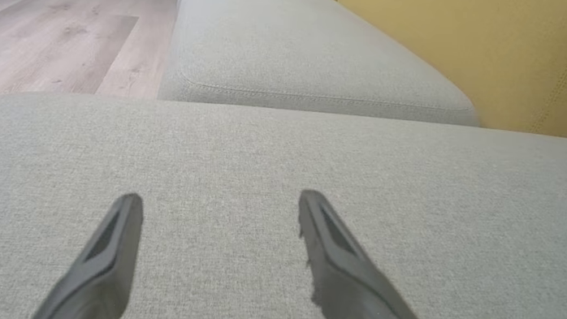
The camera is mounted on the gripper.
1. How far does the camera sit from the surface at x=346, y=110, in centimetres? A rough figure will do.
68 cm
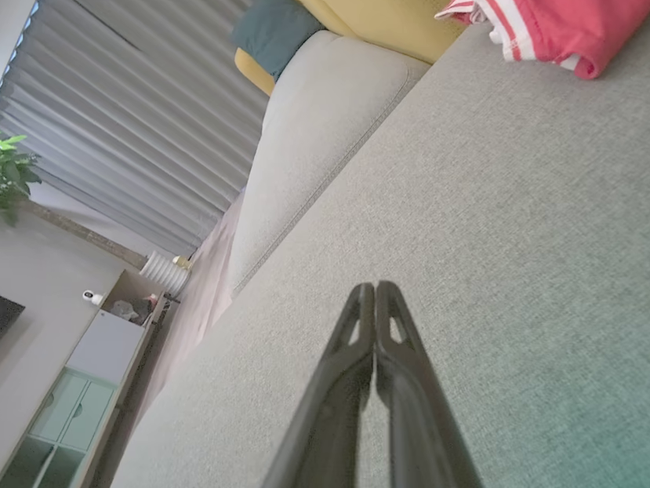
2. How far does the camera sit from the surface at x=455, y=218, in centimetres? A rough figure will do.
21 cm
